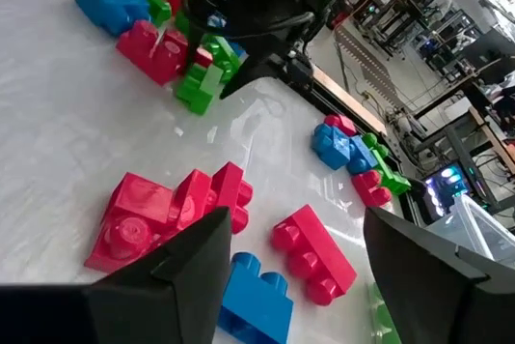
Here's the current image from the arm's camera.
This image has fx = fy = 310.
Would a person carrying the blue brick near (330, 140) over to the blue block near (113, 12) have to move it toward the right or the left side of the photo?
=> Left.
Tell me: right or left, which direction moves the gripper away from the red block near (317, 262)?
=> Left.
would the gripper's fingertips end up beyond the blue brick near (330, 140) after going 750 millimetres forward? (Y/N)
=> Y.
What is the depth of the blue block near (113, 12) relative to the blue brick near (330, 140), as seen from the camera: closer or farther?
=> Closer.
